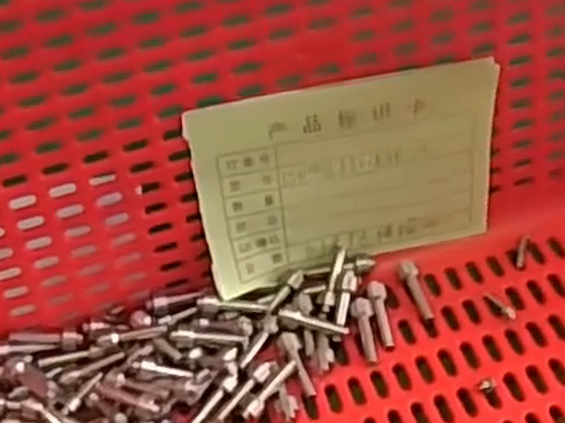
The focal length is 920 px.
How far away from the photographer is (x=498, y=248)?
31.3 centimetres

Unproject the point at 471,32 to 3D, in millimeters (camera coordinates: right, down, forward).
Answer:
(58, -54, 281)

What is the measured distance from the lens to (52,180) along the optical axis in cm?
27.2

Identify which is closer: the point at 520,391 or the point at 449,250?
the point at 520,391

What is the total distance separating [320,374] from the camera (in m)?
0.287

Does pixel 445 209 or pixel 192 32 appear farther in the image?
pixel 445 209

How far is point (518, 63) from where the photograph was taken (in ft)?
0.950

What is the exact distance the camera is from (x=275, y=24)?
26.3 centimetres

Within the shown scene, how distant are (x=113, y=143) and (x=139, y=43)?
0.032m

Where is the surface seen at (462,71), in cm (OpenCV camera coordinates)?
(5.5, -4.2, 28.1)

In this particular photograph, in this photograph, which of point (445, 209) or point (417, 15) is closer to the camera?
point (417, 15)

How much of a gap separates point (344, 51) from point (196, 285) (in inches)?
3.57

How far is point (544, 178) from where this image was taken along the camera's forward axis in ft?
1.036

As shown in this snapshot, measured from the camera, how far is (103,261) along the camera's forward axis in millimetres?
290

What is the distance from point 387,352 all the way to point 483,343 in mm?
30

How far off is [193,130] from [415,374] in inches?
4.00

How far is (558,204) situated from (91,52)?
6.61 inches

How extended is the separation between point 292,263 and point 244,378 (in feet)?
0.145

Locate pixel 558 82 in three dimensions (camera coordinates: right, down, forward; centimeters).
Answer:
(8.8, -4.1, 29.5)

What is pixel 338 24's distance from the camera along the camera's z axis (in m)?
0.269

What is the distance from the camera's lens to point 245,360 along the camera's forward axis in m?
0.290
